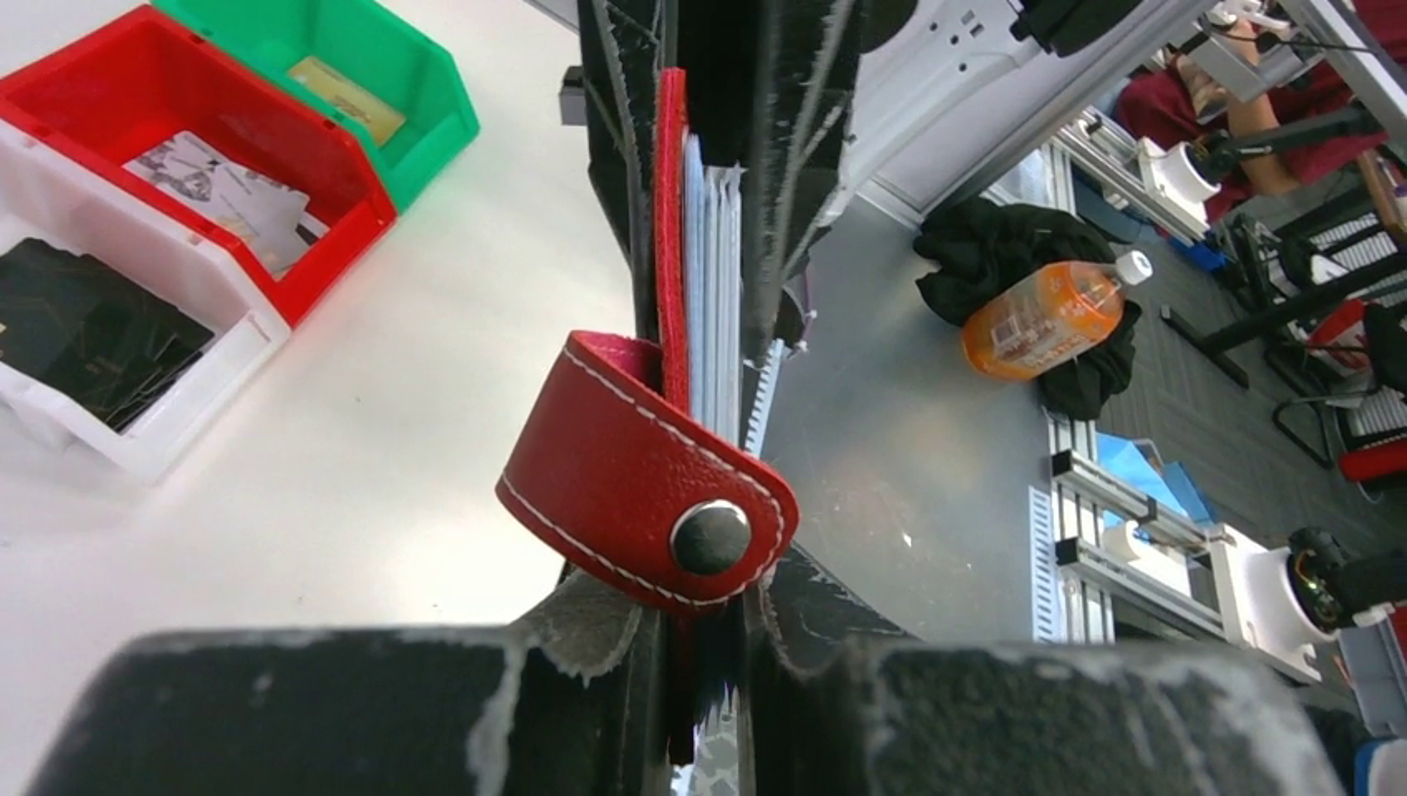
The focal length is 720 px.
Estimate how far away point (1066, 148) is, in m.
1.252
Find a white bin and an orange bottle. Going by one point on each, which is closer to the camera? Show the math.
White bin: at (65, 208), depth ≈ 40.4 cm
Orange bottle: at (1052, 315), depth ≈ 74.9 cm
Comparison: 40.4 < 74.9
Closer: white bin
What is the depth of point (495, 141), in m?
0.633
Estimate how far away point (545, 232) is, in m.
0.618
